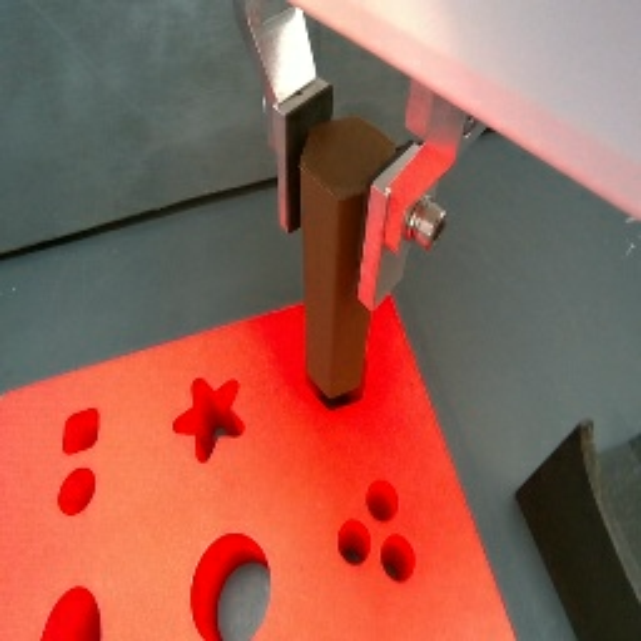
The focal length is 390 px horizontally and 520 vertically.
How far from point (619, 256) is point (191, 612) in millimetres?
360

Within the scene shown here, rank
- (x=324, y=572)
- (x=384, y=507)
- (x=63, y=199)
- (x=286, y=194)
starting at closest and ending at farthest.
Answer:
(x=286, y=194) < (x=324, y=572) < (x=384, y=507) < (x=63, y=199)

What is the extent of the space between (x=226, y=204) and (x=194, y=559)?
9.53 inches

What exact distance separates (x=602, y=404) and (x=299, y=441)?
0.207 metres

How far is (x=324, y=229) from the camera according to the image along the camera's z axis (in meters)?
0.134

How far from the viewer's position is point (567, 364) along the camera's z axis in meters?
0.272

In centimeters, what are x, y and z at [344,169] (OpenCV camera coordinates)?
(1.0, -3.8, 12.8)

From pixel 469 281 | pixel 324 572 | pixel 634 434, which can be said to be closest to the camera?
pixel 324 572

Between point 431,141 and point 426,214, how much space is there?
0.56 inches

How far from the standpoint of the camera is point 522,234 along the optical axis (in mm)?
329

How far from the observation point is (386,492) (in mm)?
194

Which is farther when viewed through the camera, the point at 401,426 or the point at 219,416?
the point at 219,416

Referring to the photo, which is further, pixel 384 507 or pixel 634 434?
pixel 634 434

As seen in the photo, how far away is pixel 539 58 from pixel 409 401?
164mm

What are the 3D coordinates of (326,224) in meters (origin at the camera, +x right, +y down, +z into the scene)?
(0.005, -0.025, 0.131)

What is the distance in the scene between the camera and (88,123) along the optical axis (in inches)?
12.73

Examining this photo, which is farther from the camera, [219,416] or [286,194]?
[219,416]

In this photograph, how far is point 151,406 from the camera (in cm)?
21.3

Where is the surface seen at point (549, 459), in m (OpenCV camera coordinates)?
(0.120, 0.052, 0.198)

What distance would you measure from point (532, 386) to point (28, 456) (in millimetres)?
305

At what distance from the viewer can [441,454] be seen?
19.6 centimetres

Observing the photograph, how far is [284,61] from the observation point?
12.6 centimetres

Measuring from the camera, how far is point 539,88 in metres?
0.061
